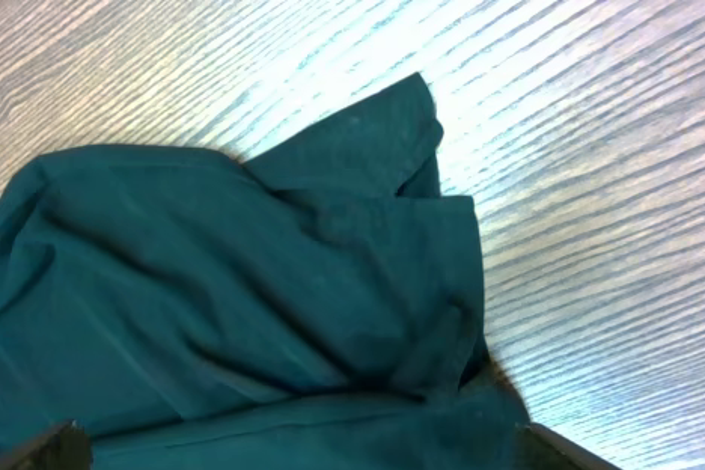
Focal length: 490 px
> teleop check: sideways distance from claw to the fabric at (208, 303)? Roughly is fine.
left 6 cm
> Along the approach vector, what's the offset from the TCP to the fabric at (208, 303)? Roughly is fine.
20 cm
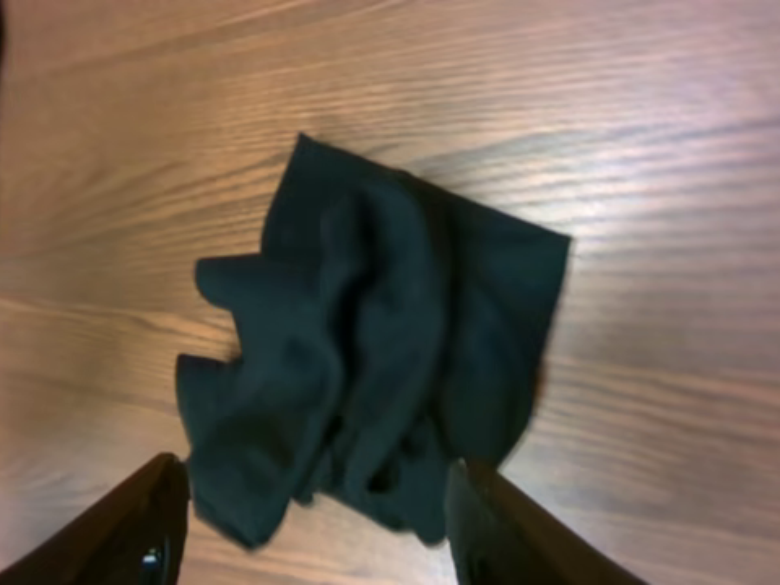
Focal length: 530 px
> teleop check: sideways distance from claw to the black garment at (390, 301)? Roughly is fine.
right 4 cm
> Along the approach vector, what's the offset from the TCP to the black garment at (390, 301)? Roughly is fine.
19 cm
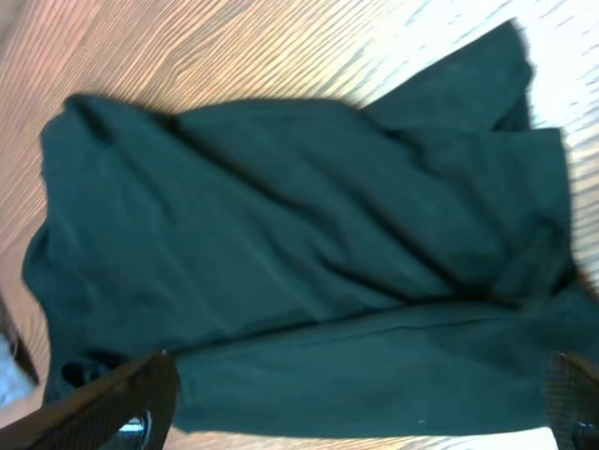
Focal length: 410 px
> teleop check: sideways distance from claw to the fabric at (317, 243)? Roughly is fine.
left 3 cm
> Along the approach vector, what's the offset from the TCP to the fabric at (317, 243)? Roughly is fine.
21 cm
